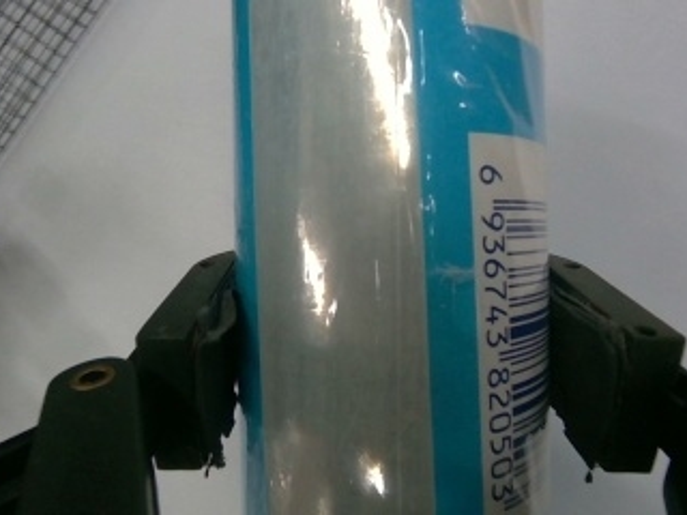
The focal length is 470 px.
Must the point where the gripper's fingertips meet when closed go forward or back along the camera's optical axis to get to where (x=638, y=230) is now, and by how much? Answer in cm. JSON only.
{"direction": "forward", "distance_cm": 6.4}

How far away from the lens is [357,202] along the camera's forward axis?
6.8 centimetres

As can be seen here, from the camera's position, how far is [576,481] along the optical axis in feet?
0.544

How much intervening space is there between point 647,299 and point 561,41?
4.56 inches

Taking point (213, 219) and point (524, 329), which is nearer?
point (524, 329)

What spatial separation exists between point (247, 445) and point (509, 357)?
4.5 centimetres

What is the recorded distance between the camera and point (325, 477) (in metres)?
0.068

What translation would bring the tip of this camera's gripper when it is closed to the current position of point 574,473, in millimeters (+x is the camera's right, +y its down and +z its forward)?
(74, 71, 54)

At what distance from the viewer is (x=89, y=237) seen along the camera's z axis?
0.921ft

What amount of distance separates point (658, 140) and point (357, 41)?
0.543 feet

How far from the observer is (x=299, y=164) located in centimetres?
7.0

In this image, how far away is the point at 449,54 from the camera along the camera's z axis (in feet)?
0.219

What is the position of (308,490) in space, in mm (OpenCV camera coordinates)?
(-5, 34, 69)

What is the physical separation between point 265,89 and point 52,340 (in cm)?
26.7

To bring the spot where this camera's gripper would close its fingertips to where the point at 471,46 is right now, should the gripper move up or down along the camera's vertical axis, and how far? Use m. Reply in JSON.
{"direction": "up", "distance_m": 0.037}

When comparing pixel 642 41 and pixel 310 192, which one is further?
pixel 642 41

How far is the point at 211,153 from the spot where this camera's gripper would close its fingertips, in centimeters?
18.1

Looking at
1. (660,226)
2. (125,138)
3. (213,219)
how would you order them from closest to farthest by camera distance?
(660,226) → (213,219) → (125,138)

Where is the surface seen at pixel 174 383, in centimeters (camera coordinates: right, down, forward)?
(-2.5, 1.8, 6.9)

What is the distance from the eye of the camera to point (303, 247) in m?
0.070

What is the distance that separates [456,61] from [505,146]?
0.015m

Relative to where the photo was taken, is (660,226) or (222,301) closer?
(222,301)

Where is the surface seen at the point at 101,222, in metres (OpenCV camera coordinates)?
(-0.145, -0.021, 0.280)

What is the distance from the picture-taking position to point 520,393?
0.237ft

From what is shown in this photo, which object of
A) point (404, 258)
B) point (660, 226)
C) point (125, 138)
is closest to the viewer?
point (404, 258)

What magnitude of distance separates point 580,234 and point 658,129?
2.00 inches

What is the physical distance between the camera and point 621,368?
68 millimetres
